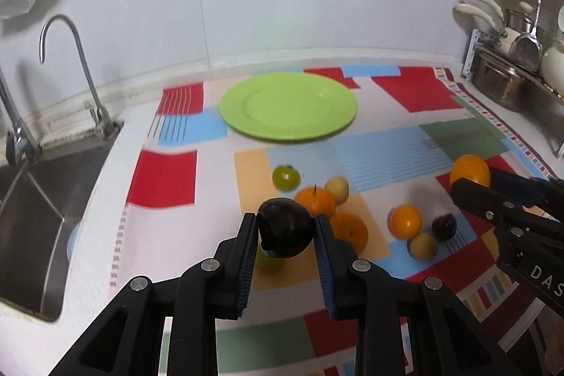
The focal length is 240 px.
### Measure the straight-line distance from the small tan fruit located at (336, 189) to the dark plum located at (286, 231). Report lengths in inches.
5.2 inches.

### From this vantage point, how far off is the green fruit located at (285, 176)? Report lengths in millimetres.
243 millimetres.

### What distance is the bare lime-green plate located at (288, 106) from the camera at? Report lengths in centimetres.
38.4 centimetres.

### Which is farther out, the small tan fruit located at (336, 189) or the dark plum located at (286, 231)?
The small tan fruit.

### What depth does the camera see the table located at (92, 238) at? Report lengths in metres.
0.198 metres.

